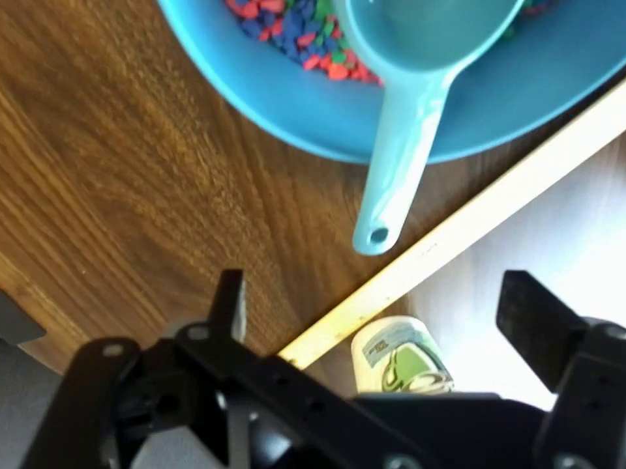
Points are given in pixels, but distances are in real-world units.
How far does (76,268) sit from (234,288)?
7.32 inches

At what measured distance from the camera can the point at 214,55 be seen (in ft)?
0.499

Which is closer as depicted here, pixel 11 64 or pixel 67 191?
pixel 11 64

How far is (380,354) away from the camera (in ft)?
1.112

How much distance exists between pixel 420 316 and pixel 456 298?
30mm

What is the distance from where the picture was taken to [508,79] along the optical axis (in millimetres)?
197

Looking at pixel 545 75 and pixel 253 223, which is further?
pixel 253 223

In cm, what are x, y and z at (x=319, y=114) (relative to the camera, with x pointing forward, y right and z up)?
(18.4, 0.2, 4.6)

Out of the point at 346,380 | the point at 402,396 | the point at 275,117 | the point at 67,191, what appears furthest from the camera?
the point at 346,380

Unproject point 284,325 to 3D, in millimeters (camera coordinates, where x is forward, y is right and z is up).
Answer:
(353, -21, -67)

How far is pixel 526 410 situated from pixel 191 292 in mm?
249

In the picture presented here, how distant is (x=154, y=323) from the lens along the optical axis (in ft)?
1.072

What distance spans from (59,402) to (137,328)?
25.2 centimetres

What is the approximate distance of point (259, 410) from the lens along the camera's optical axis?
88 millimetres

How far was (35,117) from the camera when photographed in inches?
8.47

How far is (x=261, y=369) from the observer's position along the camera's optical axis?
0.306 ft

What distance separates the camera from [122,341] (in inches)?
4.19
